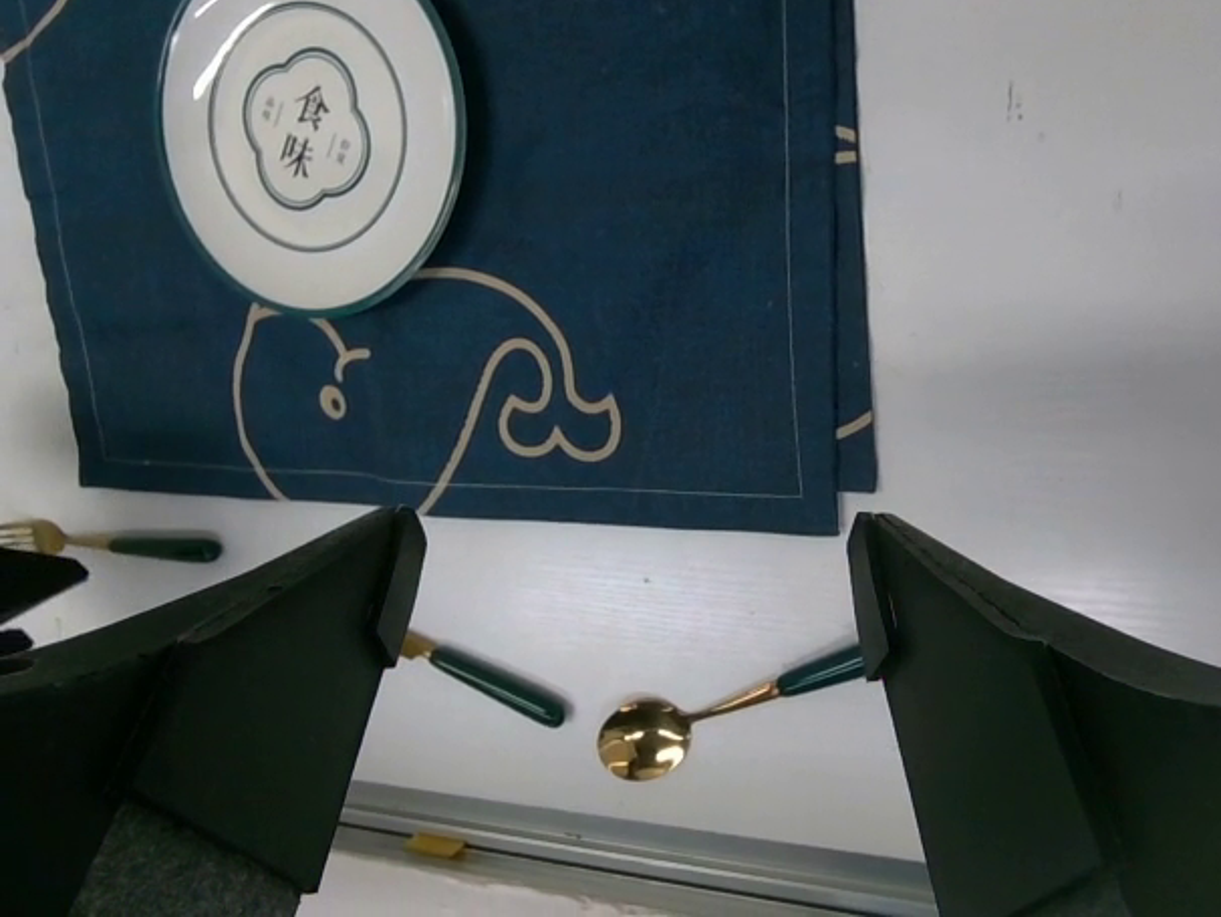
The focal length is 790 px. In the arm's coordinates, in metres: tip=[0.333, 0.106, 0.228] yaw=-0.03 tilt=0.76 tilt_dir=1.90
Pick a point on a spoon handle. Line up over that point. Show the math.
Spoon handle: pixel (843, 666)
Spot straight below the gripper: (806, 395)
Gap right in the picture ≈ 0.021 m
Gap up in the picture ≈ -0.122 m
Picture right, in the arm's axes = (cos(yaw), sin(yaw)) = (cos(-0.03), sin(-0.03)) = (1.000, -0.030)
Picture up, in the arm's axes = (-sin(yaw), cos(yaw)) = (0.030, 1.000)
Move = gap right × picture right + gap up × picture up = 0.021 × (1.000, -0.030) + (-0.122) × (0.030, 1.000) = (0.017, -0.123) m
New position = tip + move = (0.333, 0.106) + (0.017, -0.123) = (0.350, -0.017) m
Distance to move = √(0.017² + (-0.123)²) = 0.124 m
Lined up to begin with (within 0.02 m)? 0.124 ≥ 0.02, so no
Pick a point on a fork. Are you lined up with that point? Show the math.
Fork: pixel (176, 549)
Spot straight below the gripper: (806, 395)
Gap right in the picture ≈ -0.373 m
Gap up in the picture ≈ -0.109 m
Picture right, in the arm's axes = (cos(yaw), sin(yaw)) = (cos(-0.03), sin(-0.03)) = (1.000, -0.030)
Picture up, in the arm's axes = (-sin(yaw), cos(yaw)) = (0.030, 1.000)
Move = gap right × picture right + gap up × picture up = -0.373 × (1.000, -0.030) + (-0.109) × (0.030, 1.000) = (-0.376, -0.098) m
New position = tip + move = (0.333, 0.106) + (-0.376, -0.098) = (-0.043, 0.008) m
Distance to move = √((-0.376)² + (-0.098)²) = 0.389 m
Lined up (within 0.02 m)? 0.389 ≥ 0.02, so no
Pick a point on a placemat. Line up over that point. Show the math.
Placemat: pixel (619, 347)
Spot straight below the gripper: (806, 395)
Gap right in the picture ≈ -0.086 m
Gap up in the picture ≈ 0.018 m
Picture right, in the arm's axes = (cos(yaw), sin(yaw)) = (cos(-0.03), sin(-0.03)) = (1.000, -0.030)
Picture up, in the arm's axes = (-sin(yaw), cos(yaw)) = (0.030, 1.000)
Move = gap right × picture right + gap up × picture up = -0.086 × (1.000, -0.030) + 0.018 × (0.030, 1.000) = (-0.085, 0.021) m
New position = tip + move = (0.333, 0.106) + (-0.085, 0.021) = (0.248, 0.127) m
Distance to move = √((-0.085)² + 0.021²) = 0.088 m
Lined up to begin with (within 0.02 m)? 0.088 ≥ 0.02, so no
